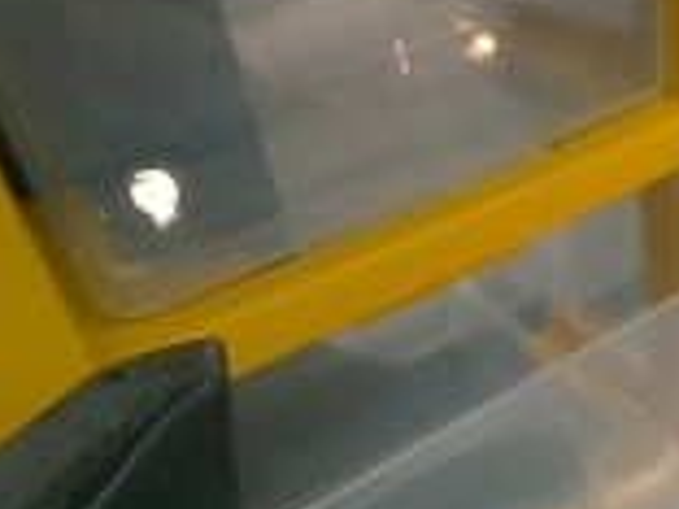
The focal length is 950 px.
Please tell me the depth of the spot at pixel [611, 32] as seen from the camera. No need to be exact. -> 174 mm
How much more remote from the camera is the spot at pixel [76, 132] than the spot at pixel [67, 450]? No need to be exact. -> 64 mm
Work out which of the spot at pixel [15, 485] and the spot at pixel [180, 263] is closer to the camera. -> The spot at pixel [15, 485]
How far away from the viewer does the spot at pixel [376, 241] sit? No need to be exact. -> 164 mm
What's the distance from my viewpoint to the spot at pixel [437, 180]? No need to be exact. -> 170 mm
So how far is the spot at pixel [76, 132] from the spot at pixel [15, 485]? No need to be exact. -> 76 mm
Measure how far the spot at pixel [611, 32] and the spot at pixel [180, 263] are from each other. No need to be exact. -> 88 mm
